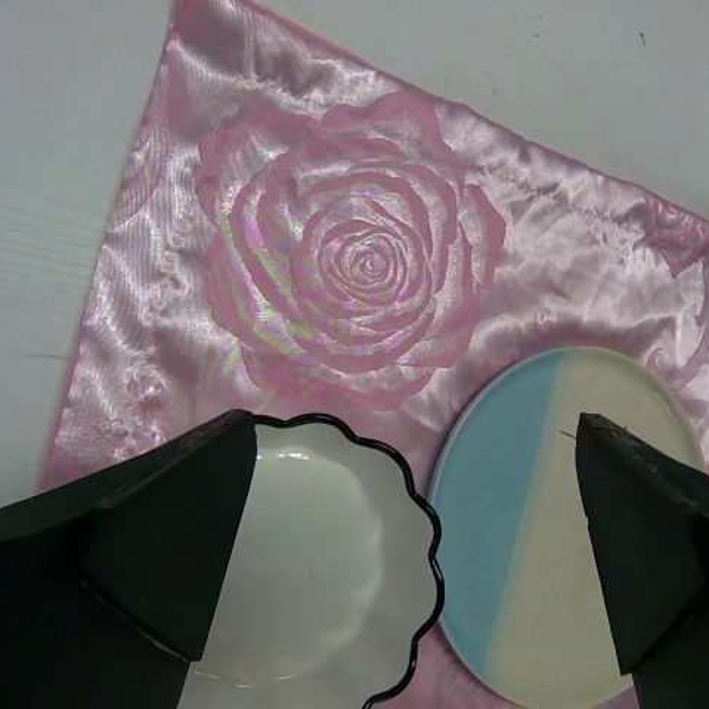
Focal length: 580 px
(1) whats the distance to the plate at pixel 525,621 from the gripper fingers
Solution: 22.4 cm
